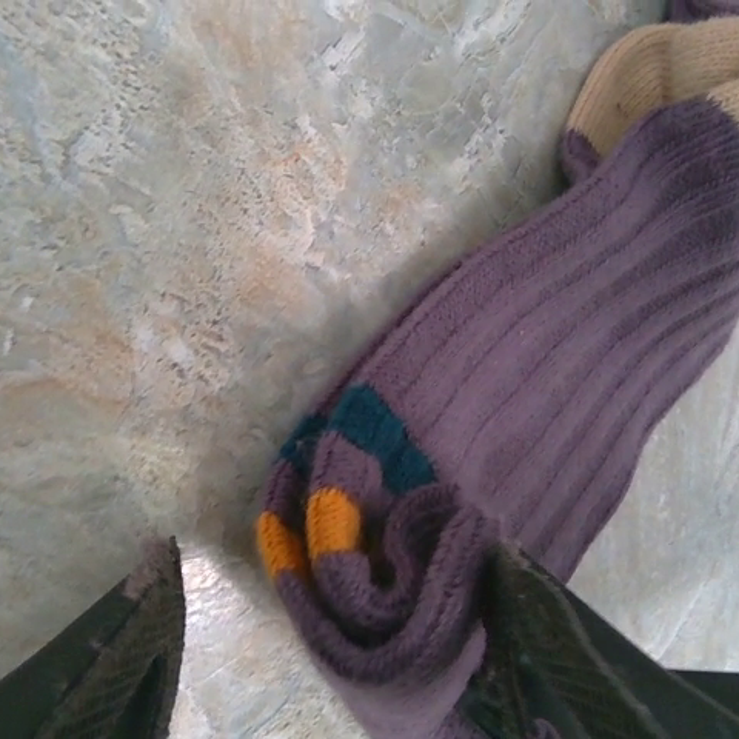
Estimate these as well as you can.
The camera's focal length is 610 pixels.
The correct sideways move for the gripper to avoid the dark purple sock at <561, 339> is to the left.
compared to the dark purple sock at <561, 339>, the small roll at <376, 585> is more to the left in this shot.
The dark purple sock at <561, 339> is the target; the vertical direction the small roll at <376, 585> needs to travel in the image is up.
